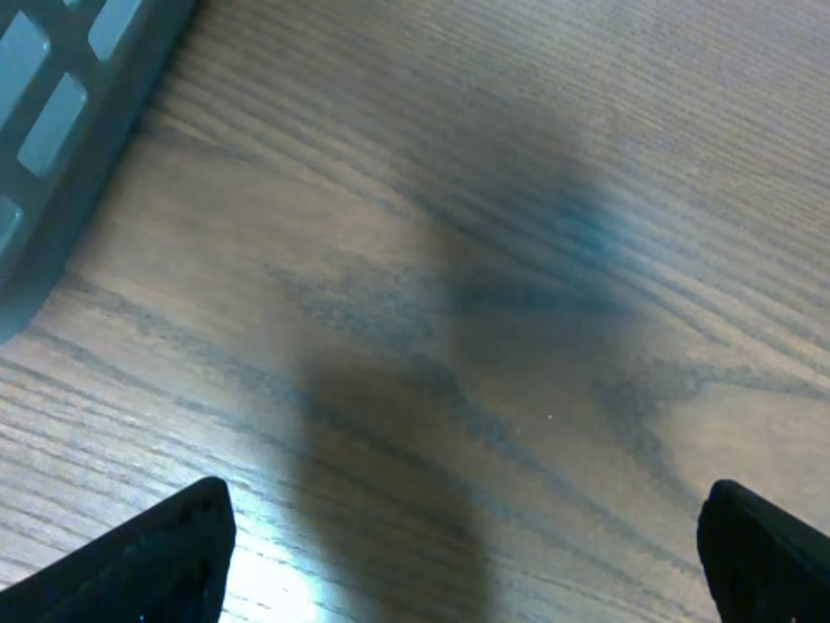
Please report the up or down distance, in the wrist camera image, between the gripper's pointing line and the grey plastic basket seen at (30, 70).
6.6 cm up.
By how much, and which way, is the grey plastic basket off to the side of the gripper?
10.1 cm to the left.
How far ahead along the tool axis is the grey plastic basket from the TCP?
About 7.2 cm.
